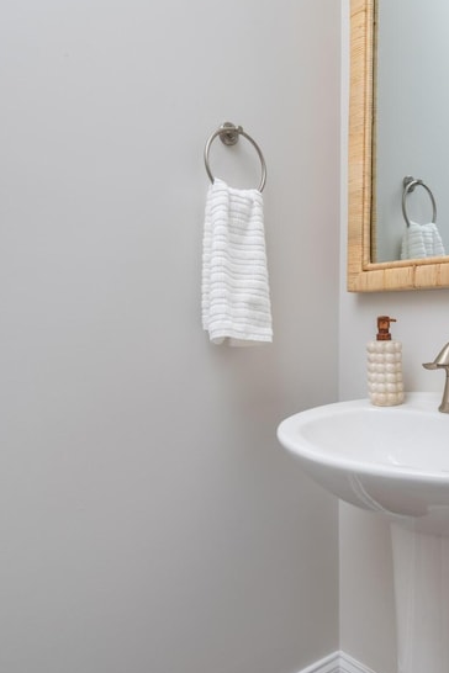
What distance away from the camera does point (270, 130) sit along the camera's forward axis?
3.97ft

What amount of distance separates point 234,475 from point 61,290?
54cm

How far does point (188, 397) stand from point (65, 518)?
0.31m

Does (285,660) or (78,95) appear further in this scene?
(285,660)

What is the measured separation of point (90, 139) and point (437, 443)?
0.83 m

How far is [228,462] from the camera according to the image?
1.19m

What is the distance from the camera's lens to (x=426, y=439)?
0.97m

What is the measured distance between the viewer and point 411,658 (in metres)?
0.90

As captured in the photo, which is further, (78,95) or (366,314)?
(366,314)

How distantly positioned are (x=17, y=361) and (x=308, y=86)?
90 centimetres

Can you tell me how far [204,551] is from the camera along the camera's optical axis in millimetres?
1155

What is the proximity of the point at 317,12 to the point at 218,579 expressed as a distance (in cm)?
133

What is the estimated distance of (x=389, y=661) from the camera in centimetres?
125

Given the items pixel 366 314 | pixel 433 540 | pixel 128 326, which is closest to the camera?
pixel 433 540

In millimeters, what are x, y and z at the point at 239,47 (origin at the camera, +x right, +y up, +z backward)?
(37, 624, -1152)

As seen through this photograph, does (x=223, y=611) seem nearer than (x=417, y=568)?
No

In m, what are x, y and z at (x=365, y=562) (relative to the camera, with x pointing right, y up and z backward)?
(0.35, -0.55, -1.31)

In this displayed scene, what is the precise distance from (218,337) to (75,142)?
43 cm

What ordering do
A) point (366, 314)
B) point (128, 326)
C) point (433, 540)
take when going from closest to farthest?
point (433, 540), point (128, 326), point (366, 314)

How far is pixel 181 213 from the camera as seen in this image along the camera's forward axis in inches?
42.9

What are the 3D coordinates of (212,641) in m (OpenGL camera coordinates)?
(-0.02, -0.65, -1.17)

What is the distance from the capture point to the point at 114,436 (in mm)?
1034

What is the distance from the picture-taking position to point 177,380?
110 cm
